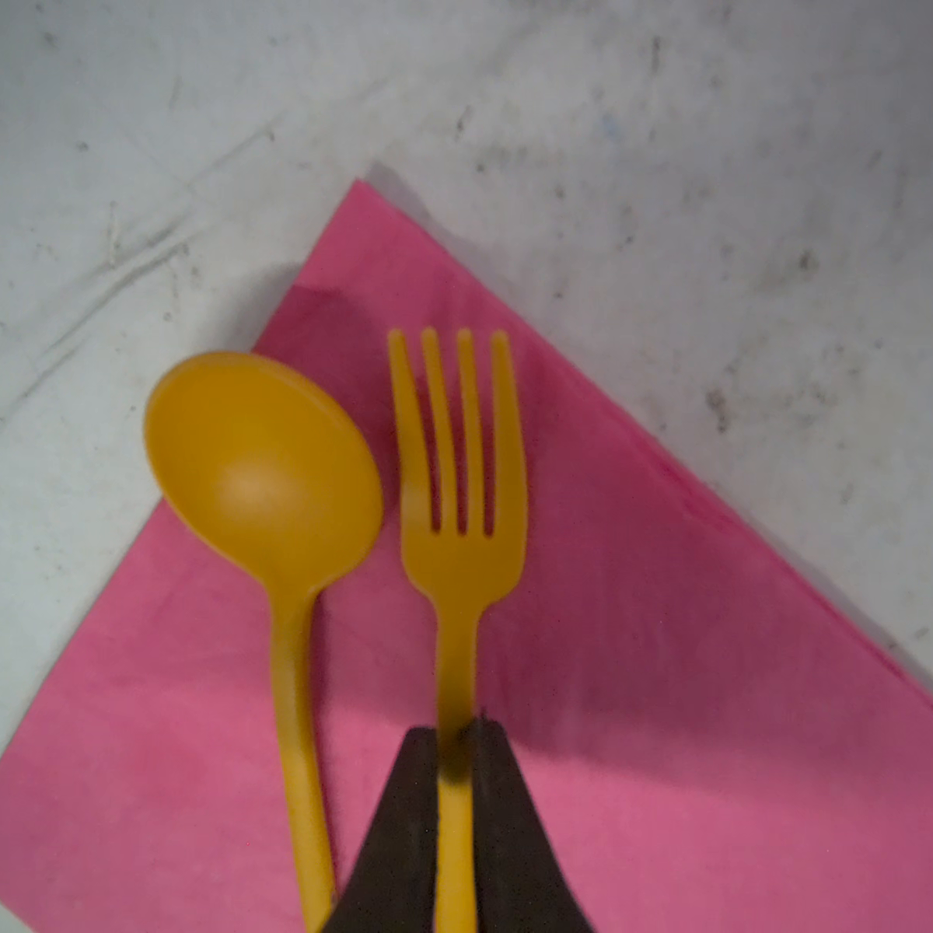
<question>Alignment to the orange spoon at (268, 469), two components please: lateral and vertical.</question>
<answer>Left: 0.028 m, then up: 0.047 m.</answer>
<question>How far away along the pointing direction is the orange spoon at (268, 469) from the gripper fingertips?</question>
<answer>About 0.013 m.</answer>
